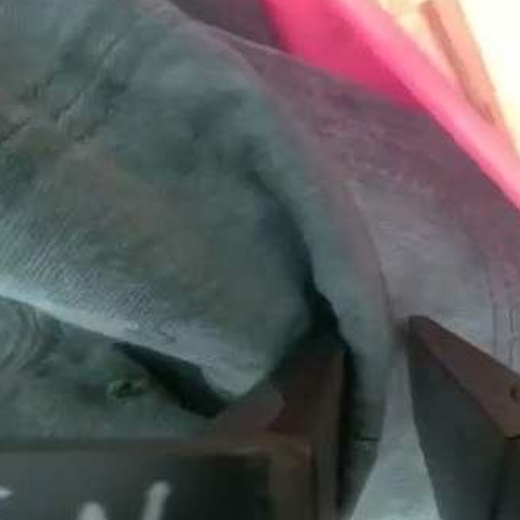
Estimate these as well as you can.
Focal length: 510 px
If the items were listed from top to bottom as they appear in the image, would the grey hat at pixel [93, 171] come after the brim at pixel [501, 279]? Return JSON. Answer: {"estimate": "no"}
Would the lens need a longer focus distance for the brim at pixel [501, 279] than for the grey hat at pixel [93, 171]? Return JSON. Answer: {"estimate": "yes"}
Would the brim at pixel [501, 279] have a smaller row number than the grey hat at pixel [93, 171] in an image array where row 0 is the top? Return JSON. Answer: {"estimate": "no"}
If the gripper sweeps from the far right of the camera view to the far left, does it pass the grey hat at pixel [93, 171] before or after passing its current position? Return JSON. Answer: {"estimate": "after"}
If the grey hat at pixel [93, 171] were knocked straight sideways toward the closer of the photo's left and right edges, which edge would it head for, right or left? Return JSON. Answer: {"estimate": "left"}
